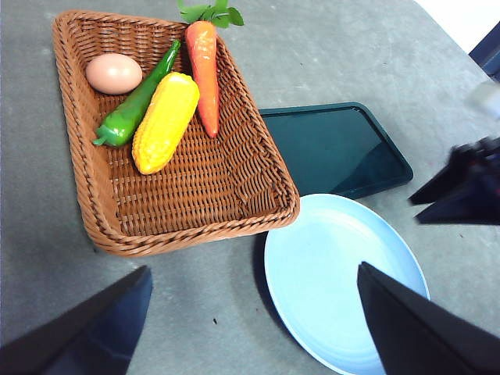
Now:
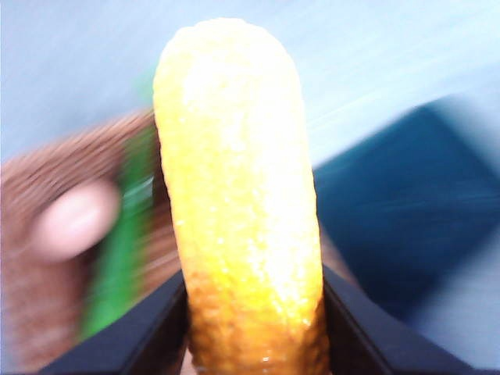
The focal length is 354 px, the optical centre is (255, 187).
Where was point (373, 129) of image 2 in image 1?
[310, 104]
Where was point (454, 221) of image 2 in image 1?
[349, 166]
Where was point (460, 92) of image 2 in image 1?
[371, 107]
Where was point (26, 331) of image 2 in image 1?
[70, 89]
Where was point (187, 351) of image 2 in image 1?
moved
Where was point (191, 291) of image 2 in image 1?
moved
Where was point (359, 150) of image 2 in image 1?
[299, 111]
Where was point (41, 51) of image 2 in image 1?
out of view
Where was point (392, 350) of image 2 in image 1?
on the gripper
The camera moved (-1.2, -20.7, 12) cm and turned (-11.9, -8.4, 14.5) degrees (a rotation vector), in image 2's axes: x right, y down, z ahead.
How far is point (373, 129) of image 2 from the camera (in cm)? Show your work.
Match in image 1: (310, 104)
Lens distortion: small
With the camera's turn undone = (310, 104) rotated by (11.9, 8.4, -14.5) degrees = (336, -2)
Parallax in y = -2 - 129 = -131 px
Pixels from centre = -2 - 187 = -189 px
Depth = (focal length * move down - pixels from centre * move ahead) / parallax = (354 * (-20.7) - (-189) * 12) / (-131) = (-7327.8 - (-2268)) / (-131) = -5059.8 / (-131) = 38.6 cm
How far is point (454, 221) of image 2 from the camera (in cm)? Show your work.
Match in image 1: (349, 166)
Lens distortion: small
With the camera's turn undone = (349, 166) rotated by (11.9, 8.4, -14.5) degrees = (393, 55)
Parallax in y = 55 - 221 = -166 px
Pixels from centre = 55 - 187 = -132 px
Depth = (focal length * move down - pixels from centre * move ahead) / parallax = (354 * (-20.7) - (-132) * 12) / (-166) = (-7327.8 - (-1584)) / (-166) = -5743.8 / (-166) = 34.6 cm
